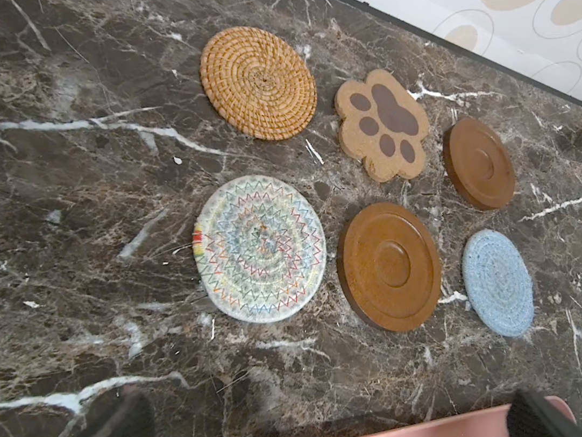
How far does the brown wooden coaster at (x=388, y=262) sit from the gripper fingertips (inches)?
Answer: 9.5 inches from the fingertips.
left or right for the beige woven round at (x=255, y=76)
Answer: The answer is left.
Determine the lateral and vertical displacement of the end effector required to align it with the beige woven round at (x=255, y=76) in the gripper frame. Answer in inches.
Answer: The alignment correction needed for the beige woven round at (x=255, y=76) in the tool frame is 2.5 inches left and 1.6 inches up.
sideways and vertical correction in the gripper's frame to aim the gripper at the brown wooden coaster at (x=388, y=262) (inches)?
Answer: It's 2.1 inches right and 4.0 inches down in the gripper's frame.
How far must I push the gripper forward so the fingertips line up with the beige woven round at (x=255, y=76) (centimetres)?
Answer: About 27.5 centimetres.
